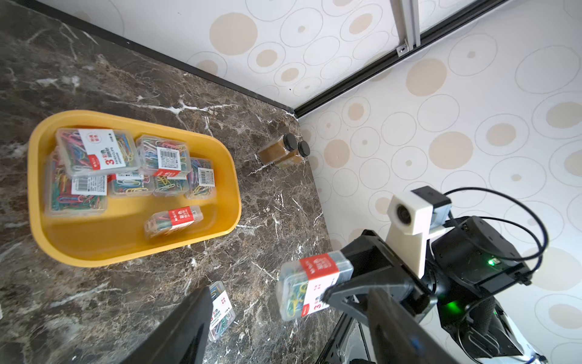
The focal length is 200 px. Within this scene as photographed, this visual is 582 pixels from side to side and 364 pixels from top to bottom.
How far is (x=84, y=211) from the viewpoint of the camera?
0.24 m

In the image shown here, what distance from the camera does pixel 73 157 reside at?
220 mm

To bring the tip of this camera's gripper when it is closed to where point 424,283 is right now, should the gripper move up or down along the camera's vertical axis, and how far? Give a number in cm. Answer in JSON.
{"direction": "down", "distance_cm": 4.9}

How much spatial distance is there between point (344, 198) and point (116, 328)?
2.321 feet

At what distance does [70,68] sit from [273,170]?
0.42 m

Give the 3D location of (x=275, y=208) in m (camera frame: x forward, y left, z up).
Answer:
(0.557, 0.036, -0.068)

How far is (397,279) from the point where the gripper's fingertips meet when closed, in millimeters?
158

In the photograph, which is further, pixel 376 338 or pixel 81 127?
pixel 81 127

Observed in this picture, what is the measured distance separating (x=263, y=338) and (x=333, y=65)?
0.72 meters

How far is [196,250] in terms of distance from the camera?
355 millimetres

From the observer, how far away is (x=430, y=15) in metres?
0.55

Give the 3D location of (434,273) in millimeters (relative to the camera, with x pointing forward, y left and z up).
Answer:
(247, -178, -104)

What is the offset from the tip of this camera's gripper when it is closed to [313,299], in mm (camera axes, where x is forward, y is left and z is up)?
(97, -23, -53)

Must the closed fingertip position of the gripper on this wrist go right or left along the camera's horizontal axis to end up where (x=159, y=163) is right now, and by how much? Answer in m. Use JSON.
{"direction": "left", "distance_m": 0.183}

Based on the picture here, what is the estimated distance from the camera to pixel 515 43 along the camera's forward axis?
1.725 feet

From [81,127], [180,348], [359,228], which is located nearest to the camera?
[180,348]

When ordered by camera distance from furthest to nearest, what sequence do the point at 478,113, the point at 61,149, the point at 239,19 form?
the point at 478,113, the point at 239,19, the point at 61,149

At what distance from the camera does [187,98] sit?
42.1 cm

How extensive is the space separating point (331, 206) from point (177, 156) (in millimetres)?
635

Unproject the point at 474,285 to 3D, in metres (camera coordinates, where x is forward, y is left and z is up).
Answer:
(0.234, -0.215, -0.111)

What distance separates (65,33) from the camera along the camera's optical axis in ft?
0.94

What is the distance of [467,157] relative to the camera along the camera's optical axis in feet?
1.94

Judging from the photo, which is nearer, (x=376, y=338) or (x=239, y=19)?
(x=376, y=338)

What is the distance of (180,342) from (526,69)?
84.7 centimetres

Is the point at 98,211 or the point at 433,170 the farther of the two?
the point at 433,170

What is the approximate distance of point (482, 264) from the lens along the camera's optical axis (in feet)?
0.71

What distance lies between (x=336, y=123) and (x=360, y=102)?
0.11m
